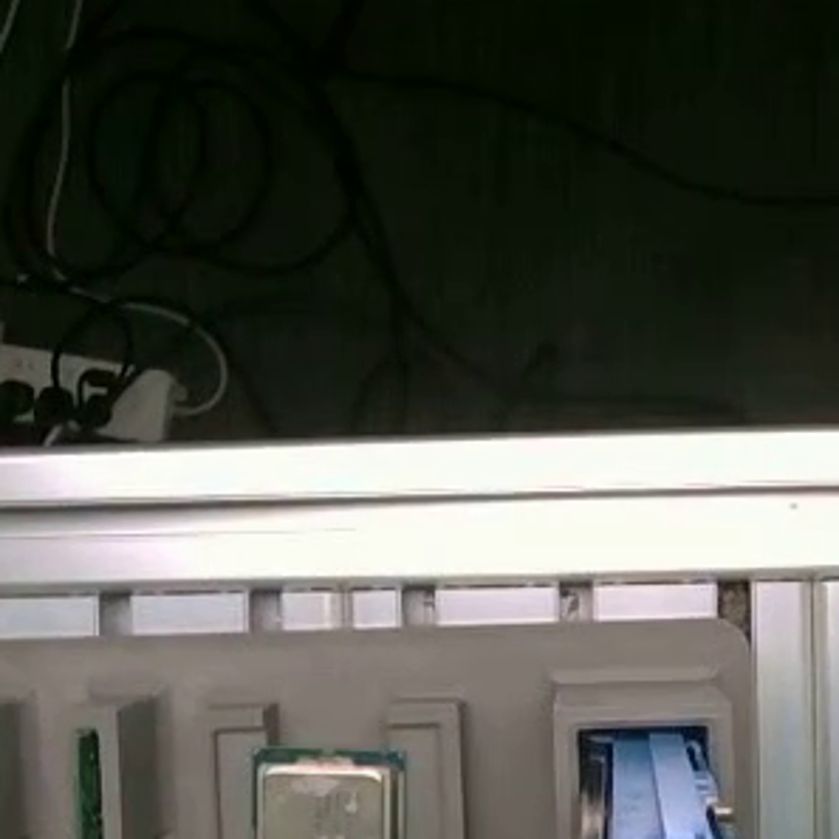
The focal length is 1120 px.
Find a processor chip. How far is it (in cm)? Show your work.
Position in the image: (323, 806)
Opposite edges: (255, 826), (399, 826)
Span in the image = 399 - 255 = 144 px
Actual span: about 3.5 cm
Distance = focal length * actual span / span in the image = 1120 * 3.5 / 144 = 27.2 cm
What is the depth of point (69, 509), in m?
0.289
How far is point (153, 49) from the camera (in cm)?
111.7
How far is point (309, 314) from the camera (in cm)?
111.3
